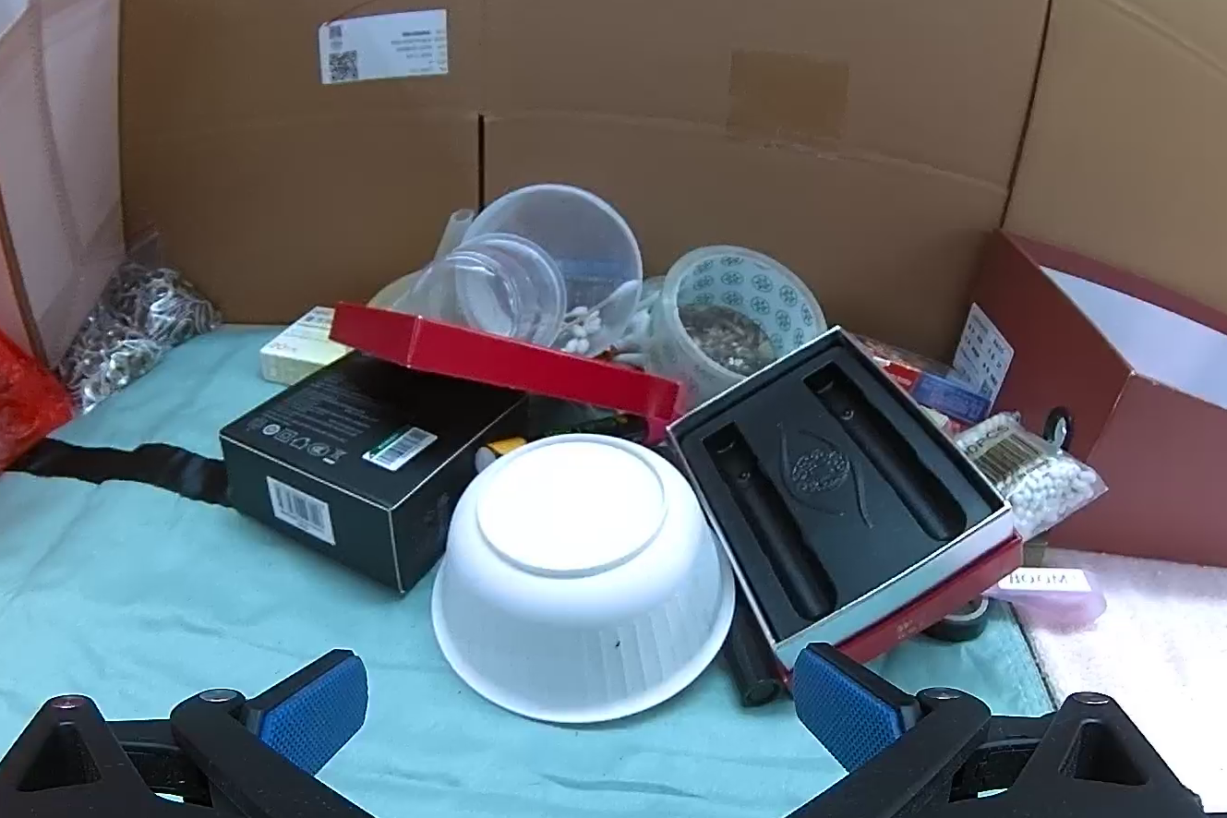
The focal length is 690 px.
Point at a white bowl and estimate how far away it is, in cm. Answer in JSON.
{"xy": [583, 596], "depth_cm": 22.2}
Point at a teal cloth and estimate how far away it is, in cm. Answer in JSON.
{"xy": [121, 593], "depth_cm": 24.2}
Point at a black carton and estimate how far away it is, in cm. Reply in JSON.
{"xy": [357, 463], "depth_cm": 25.1}
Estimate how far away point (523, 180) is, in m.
0.375
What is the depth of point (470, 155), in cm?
36.4
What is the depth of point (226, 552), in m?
0.267
